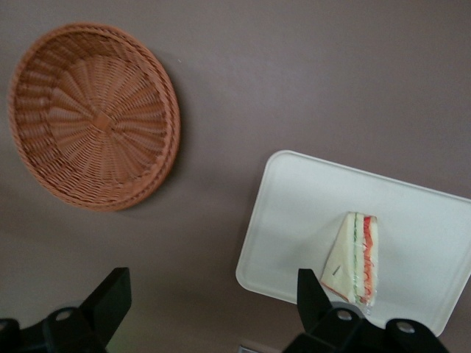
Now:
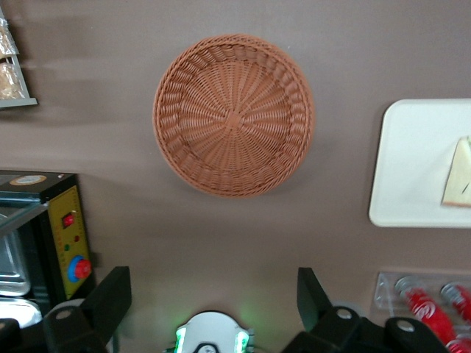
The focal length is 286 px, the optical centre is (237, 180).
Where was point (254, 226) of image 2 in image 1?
[110, 249]
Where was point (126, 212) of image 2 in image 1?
out of view
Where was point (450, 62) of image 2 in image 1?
[345, 124]
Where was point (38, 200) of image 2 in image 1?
out of view
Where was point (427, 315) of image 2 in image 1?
out of view
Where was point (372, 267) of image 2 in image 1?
[233, 336]
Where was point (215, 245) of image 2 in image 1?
[65, 260]
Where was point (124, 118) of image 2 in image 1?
out of view
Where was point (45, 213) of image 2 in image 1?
out of view
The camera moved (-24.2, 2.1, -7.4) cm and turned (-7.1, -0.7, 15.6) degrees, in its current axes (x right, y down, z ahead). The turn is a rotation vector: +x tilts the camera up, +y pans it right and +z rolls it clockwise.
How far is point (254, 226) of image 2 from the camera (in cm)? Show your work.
Same point in image 1: (110, 249)
Lens distortion: small
With the camera's turn undone = (110, 249) rotated by (7.1, 0.7, -15.6) degrees = (135, 242)
Disparity in x = 135 - 254 = -119 px
Pixels from centre = 135 - 237 = -102 px
Depth = (focal length × move right - pixels from centre × move ahead) / disparity = (286 × (-24.2) - (-102) × (-7.4)) / (-119) = (-6921.2 - 754.8) / (-119) = -7676 / (-119) = 64.5 cm
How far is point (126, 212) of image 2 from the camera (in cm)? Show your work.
Same point in image 1: out of view, so can't triangulate
Depth ≈ 65.3 cm
